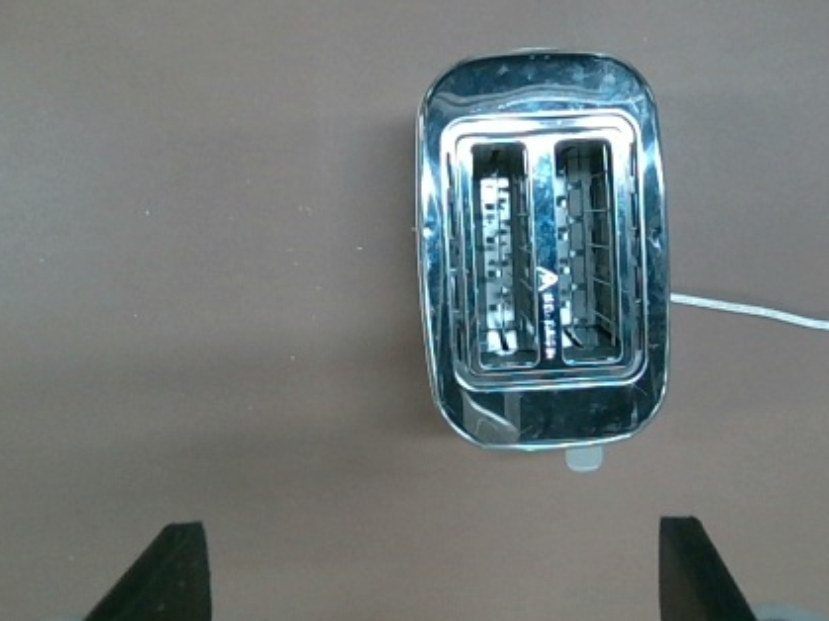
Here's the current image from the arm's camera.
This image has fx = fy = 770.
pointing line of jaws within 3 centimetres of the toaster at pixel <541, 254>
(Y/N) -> N
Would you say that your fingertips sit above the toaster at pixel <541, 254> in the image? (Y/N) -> N
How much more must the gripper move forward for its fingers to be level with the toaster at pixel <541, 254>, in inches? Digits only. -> 12.3
